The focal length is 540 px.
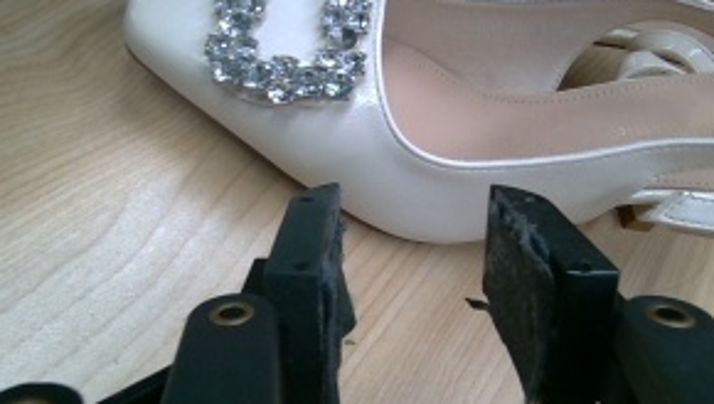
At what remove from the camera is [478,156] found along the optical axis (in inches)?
6.56

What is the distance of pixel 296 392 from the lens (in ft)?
0.26

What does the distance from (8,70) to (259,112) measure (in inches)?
2.93

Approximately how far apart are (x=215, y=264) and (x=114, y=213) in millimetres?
31

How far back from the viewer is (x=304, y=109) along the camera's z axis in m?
0.14

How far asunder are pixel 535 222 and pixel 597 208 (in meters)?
0.08

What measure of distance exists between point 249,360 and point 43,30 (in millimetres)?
146

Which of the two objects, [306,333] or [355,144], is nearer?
[306,333]

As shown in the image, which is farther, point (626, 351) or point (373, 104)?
point (373, 104)

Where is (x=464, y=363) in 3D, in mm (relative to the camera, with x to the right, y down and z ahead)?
(34, 51, 168)

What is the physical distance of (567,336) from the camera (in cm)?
7.7

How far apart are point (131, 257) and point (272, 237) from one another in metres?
0.04

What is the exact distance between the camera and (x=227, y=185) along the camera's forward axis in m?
0.16

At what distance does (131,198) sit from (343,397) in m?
0.08

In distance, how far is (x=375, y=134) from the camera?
14.5cm

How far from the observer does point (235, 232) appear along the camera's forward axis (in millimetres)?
158

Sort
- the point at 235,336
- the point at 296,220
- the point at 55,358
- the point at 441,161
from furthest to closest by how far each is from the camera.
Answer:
the point at 441,161 → the point at 55,358 → the point at 296,220 → the point at 235,336

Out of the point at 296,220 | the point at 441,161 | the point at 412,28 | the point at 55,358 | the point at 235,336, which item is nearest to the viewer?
the point at 235,336

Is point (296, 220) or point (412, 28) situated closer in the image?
point (296, 220)

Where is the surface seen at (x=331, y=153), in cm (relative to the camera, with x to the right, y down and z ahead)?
(-0.7, -1.3, 14.8)

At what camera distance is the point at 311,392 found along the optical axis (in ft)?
0.26

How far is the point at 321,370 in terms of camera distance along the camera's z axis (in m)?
0.08

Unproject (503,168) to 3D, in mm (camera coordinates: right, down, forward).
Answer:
(41, -9, 150)
